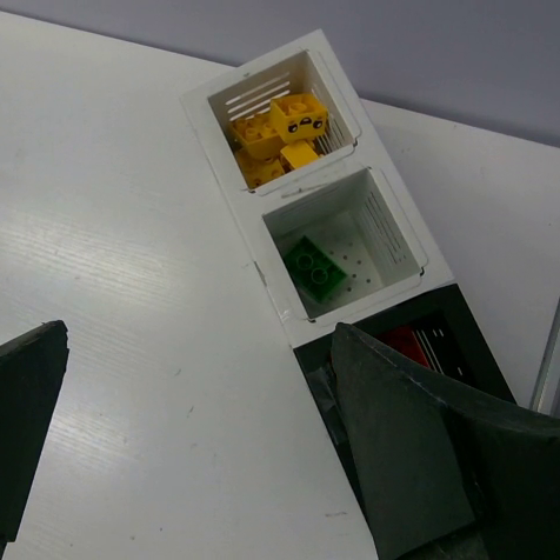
If the red brick @ (411, 342) were pulled directly toward the green brick @ (313, 266), would it move to the left or right in the image?
Left
Seen through the back of a slide of this image, which side holds the red brick @ (411, 342), left or right?
Left
